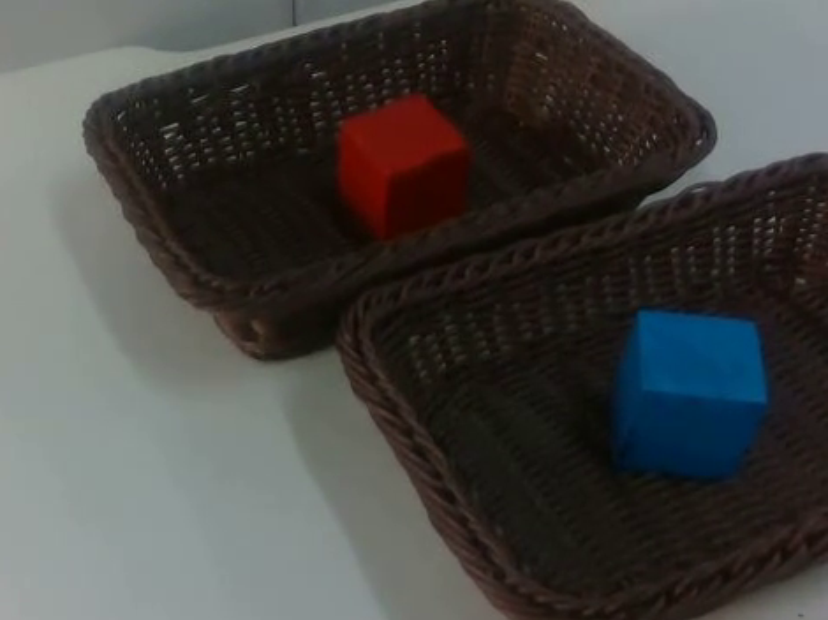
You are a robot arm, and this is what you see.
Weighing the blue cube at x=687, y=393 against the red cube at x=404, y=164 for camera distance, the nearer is the blue cube.
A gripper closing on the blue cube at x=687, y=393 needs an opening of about 6.3 cm.
